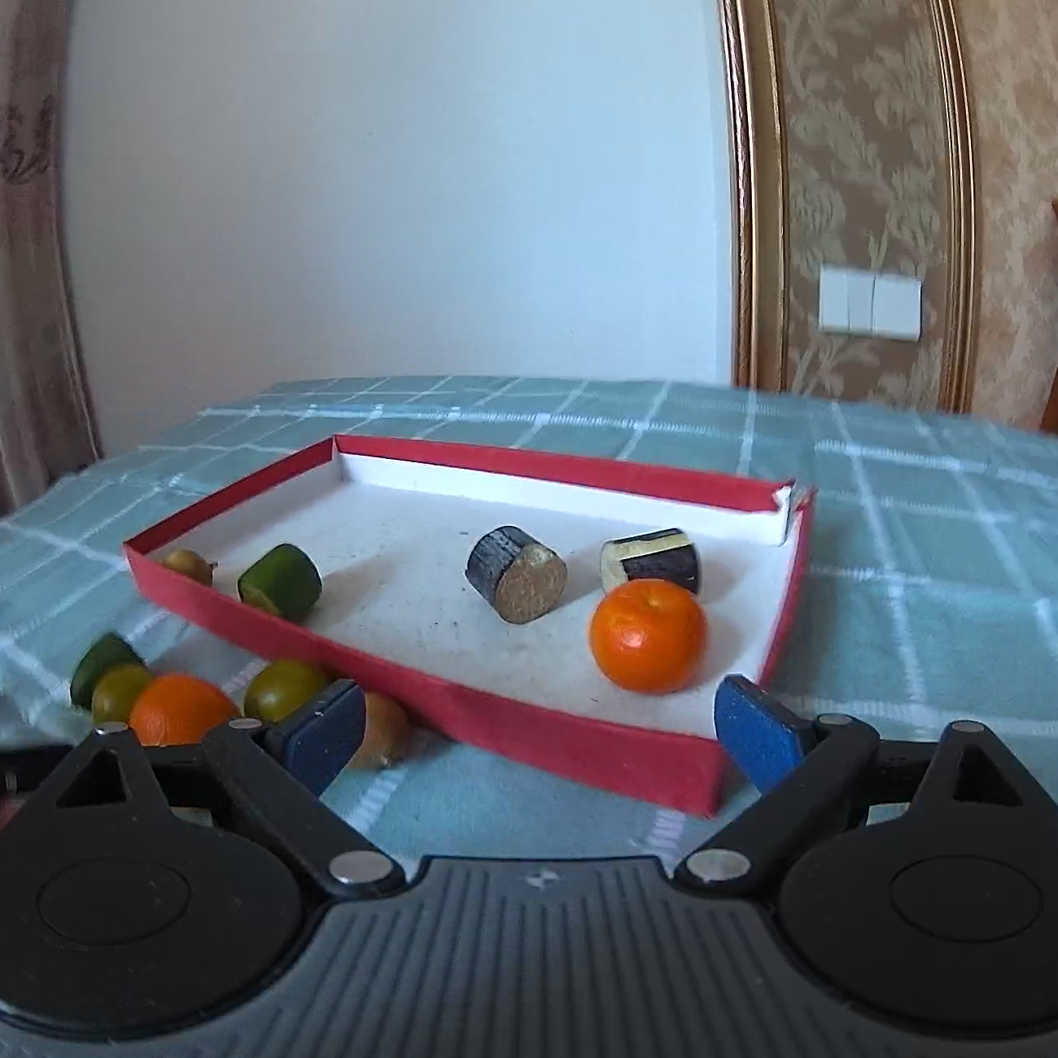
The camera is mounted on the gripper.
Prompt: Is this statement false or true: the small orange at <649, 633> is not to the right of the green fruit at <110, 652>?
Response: False.

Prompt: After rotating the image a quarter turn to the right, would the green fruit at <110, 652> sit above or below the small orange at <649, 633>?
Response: Above.

